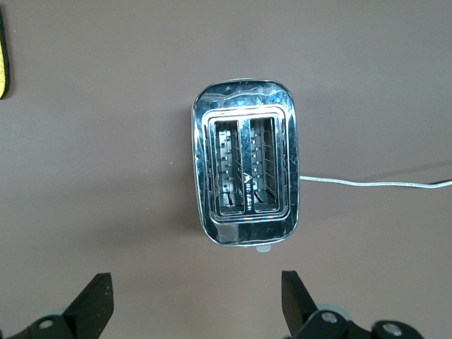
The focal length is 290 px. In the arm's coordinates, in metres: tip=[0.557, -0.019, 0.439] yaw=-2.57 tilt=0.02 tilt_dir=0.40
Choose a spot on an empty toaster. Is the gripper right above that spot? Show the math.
Empty toaster: pixel (247, 171)
Where the gripper would land: (210, 191)
Offset right in the picture ≈ 0.054 m
Offset up in the picture ≈ 0.031 m
Picture right, in the arm's axes = (cos(yaw), sin(yaw)) = (cos(-2.57), sin(-2.57)) = (-0.841, -0.541)
Picture up, in the arm's axes = (-sin(yaw), cos(yaw)) = (0.541, -0.841)
Move = offset right · picture right + offset up · picture up = 0.054 · (-0.841, -0.541) + 0.031 · (0.541, -0.841) = (-0.029, -0.055) m
New position = tip + move = (0.557, -0.019) + (-0.029, -0.055) = (0.528, -0.074) m
Distance to move = √((-0.029)² + (-0.055)²) = 0.062 m
Lined up (within 0.02 m)? 0.062 ≥ 0.02, so no
